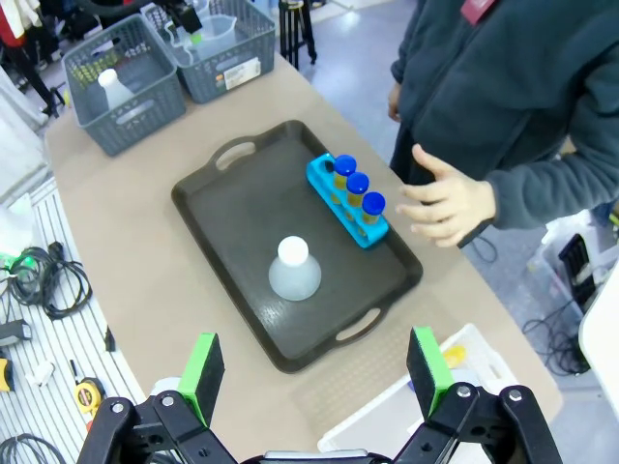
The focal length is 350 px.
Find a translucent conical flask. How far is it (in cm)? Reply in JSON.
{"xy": [294, 270], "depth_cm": 48.2}
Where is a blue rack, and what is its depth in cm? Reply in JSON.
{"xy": [347, 205], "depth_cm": 55.9}
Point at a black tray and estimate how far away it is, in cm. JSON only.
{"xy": [233, 213], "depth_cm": 61.1}
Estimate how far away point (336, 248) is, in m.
0.590
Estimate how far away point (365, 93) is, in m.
1.879
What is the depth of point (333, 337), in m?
0.537
